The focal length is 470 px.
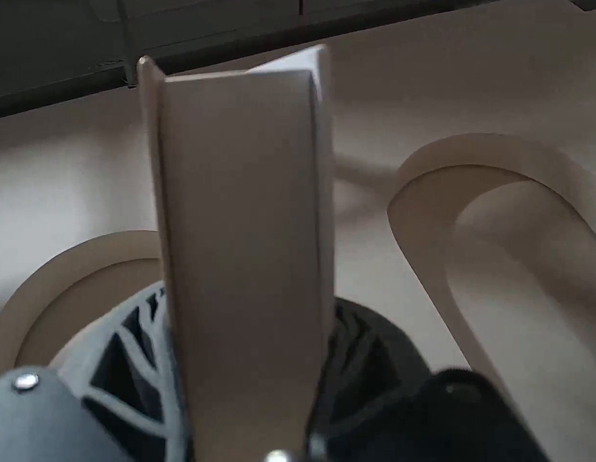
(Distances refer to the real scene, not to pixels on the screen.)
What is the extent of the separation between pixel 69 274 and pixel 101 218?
221 millimetres

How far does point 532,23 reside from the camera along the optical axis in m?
2.246

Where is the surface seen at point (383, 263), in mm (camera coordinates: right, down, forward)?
(262, 103, 1462)

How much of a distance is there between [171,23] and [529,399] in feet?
12.260

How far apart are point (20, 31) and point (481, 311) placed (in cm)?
376.7

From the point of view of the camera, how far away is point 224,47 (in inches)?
81.34

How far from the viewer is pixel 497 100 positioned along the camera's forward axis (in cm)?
189.1

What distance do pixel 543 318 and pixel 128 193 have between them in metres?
1.459

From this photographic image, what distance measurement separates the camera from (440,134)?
178.4 cm

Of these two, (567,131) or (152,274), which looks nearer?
(152,274)

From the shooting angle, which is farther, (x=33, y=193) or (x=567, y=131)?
(x=567, y=131)

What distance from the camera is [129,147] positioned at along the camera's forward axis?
1750mm

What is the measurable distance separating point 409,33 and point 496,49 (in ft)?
1.339

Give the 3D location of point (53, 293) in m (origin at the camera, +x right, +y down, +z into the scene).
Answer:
(-0.826, 0.228, 1.550)

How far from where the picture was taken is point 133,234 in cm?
154.7

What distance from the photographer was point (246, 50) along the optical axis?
210.2 centimetres

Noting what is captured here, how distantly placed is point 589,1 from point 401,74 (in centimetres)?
169.6

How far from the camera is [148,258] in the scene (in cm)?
167.8

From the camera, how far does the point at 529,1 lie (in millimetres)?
2380

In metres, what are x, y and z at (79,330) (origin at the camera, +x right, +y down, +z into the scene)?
(-0.719, 0.343, 1.531)
